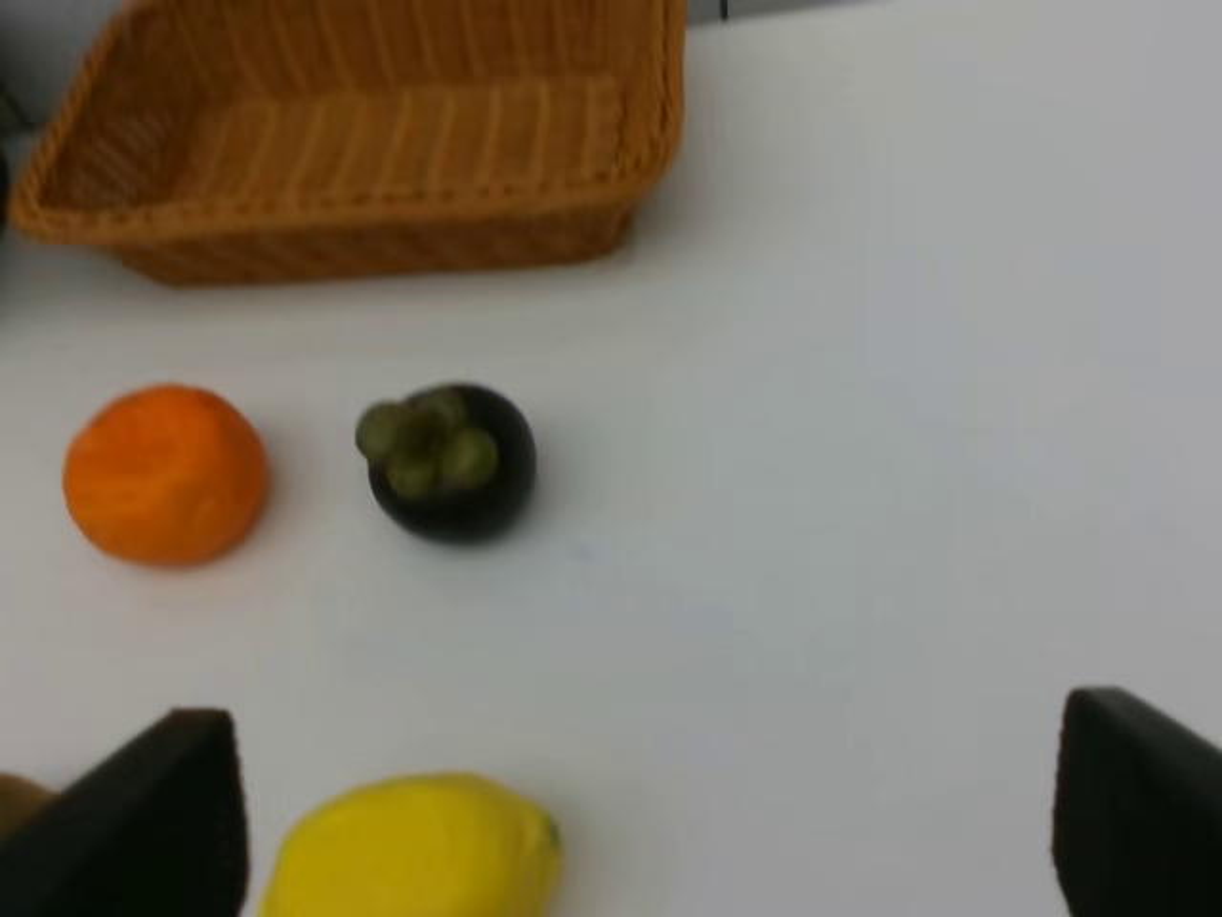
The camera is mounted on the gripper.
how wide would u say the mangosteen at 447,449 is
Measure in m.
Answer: Something like 0.060 metres.
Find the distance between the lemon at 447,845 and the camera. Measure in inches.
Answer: Maybe 12.4 inches.
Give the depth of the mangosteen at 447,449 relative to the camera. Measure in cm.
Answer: 40.1 centimetres from the camera.
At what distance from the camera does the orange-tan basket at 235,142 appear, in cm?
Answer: Close to 62.8 centimetres.
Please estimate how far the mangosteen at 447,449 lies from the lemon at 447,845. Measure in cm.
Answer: About 13.9 centimetres.
